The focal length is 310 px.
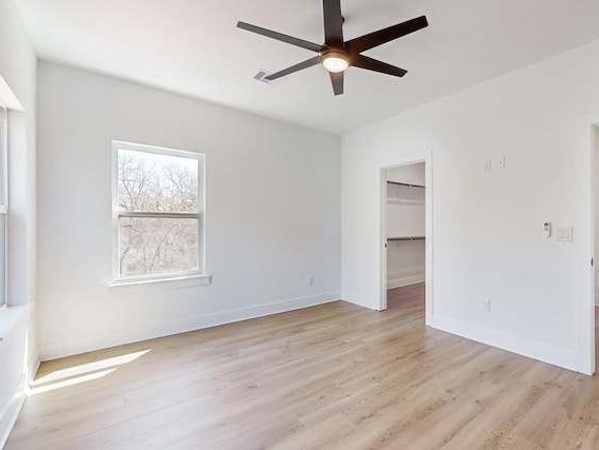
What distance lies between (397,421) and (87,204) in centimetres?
327

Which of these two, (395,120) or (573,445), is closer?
(573,445)

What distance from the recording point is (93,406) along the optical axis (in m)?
2.17

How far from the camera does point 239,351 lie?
3061 millimetres

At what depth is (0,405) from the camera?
5.88 feet

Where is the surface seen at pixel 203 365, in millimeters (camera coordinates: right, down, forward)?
(-858, 1258, 2778)

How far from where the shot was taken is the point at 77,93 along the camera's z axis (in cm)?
301

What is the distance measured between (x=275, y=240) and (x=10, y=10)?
322 cm

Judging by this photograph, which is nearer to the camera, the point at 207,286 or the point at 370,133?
the point at 207,286

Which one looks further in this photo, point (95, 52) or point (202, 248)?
point (202, 248)

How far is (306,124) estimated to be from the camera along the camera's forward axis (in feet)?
15.0

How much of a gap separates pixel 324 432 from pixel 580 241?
2594 mm

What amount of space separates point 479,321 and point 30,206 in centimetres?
437

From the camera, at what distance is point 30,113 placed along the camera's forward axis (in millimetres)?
2558

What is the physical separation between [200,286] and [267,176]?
1.69 metres

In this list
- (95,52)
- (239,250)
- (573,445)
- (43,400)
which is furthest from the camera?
(239,250)

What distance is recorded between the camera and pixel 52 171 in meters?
2.91

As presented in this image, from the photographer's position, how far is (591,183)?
2.50 m

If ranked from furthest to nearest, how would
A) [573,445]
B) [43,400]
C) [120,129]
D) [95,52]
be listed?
[120,129], [95,52], [43,400], [573,445]

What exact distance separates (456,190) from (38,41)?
13.7 ft

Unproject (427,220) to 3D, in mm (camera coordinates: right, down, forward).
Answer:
(1588, -51, 3753)

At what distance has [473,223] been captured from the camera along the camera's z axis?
331cm

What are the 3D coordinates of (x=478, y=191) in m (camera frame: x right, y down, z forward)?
(1.93, -0.36, 3.26)
